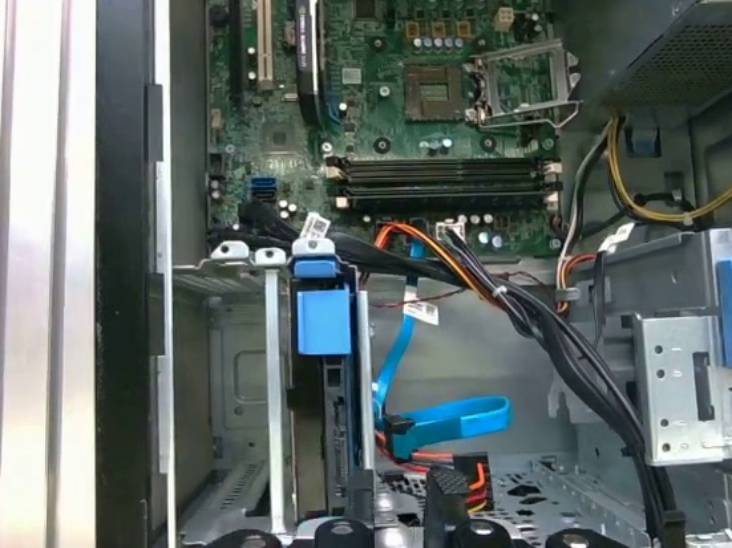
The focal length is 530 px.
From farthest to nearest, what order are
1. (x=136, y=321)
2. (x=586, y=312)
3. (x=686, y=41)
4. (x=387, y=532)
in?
(x=586, y=312), (x=686, y=41), (x=387, y=532), (x=136, y=321)

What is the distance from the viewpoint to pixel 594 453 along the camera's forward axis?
0.34 m

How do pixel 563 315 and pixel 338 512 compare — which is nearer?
pixel 338 512

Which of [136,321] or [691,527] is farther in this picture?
[691,527]

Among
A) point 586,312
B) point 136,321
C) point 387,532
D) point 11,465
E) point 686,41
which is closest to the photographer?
point 136,321

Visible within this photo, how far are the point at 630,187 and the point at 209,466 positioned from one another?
354 mm

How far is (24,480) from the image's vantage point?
13.85 inches

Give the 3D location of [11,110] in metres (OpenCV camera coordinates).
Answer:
(-0.258, -0.119, 0.385)

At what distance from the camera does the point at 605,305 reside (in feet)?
1.03

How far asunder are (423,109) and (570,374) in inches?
8.42

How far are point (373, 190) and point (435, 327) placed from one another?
10.7 centimetres

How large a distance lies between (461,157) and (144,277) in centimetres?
24.6

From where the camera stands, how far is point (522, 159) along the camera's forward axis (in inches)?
14.46

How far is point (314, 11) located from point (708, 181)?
0.30 m

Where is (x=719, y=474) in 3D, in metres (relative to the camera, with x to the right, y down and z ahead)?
(0.152, 0.086, 0.219)

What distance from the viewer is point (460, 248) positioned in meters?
0.32

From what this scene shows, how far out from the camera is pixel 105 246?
0.20m

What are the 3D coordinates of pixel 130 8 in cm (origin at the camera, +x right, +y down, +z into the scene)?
(-9.4, -10.6, 21.2)

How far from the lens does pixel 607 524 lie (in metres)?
0.25

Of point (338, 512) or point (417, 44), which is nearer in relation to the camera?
point (338, 512)

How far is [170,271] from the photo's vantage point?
207 mm

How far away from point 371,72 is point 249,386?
0.24m

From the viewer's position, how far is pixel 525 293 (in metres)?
0.31
